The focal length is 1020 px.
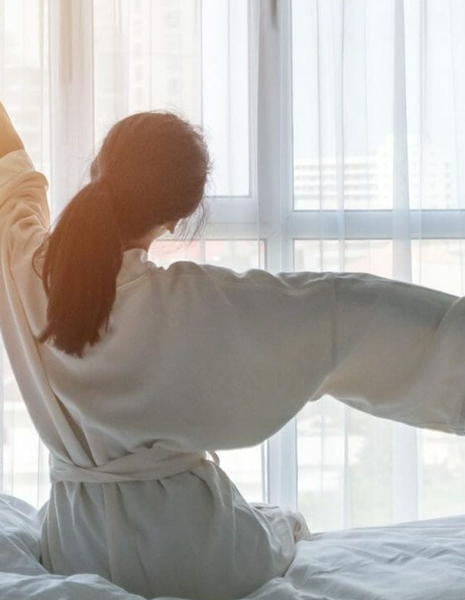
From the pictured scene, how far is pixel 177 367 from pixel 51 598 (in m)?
0.32

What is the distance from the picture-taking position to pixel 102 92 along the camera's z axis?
8.12ft

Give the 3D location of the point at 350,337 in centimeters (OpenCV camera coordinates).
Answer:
(15, 5, 132)

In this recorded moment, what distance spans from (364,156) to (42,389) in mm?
1299

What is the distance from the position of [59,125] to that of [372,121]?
77 cm

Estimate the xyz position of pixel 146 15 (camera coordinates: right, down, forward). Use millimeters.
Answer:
(-211, -696, 2473)

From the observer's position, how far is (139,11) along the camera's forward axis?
247 cm

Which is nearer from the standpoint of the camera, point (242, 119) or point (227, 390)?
point (227, 390)

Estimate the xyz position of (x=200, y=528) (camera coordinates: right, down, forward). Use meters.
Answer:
(-0.04, 0.31, 1.39)

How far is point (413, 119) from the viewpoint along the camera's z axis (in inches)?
99.5

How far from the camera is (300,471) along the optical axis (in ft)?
8.36

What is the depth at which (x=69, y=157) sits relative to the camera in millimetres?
2474

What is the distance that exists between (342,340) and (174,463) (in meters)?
0.30

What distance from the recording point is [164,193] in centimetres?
139

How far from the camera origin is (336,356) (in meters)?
1.33

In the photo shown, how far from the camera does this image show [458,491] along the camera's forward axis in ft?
8.42

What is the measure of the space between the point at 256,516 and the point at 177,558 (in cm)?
13

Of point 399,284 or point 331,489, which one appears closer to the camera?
point 399,284

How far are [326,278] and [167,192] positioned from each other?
248 millimetres

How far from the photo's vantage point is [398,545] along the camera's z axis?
1.49 meters
